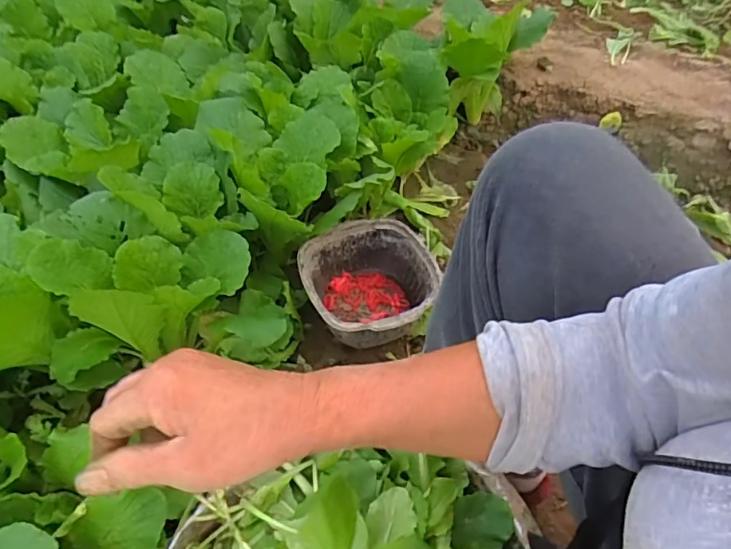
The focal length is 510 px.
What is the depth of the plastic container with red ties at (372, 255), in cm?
75.7
